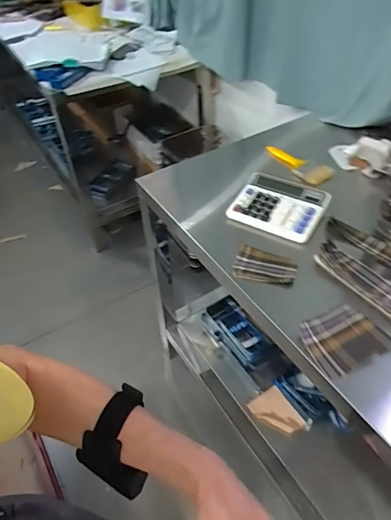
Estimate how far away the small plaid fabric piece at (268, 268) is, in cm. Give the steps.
Endpoints: (235, 258), (295, 278)
Actual size ≈ 12.3 cm
Size in pixels = √((295 - 235)² + (278 - 258)²) = 63 px
Focal length ≈ 400 px
Depth = focal length · actual size / size in pixels = 400 · 12.3 / 63 = 78.1 cm
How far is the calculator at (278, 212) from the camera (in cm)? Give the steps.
Endpoints: (238, 194), (319, 222)
Actual size ≈ 19.2 cm
Size in pixels = √((319 - 238)² + (222 - 194)²) = 86 px
Depth = focal length · actual size / size in pixels = 400 · 19.2 / 86 = 89.3 cm
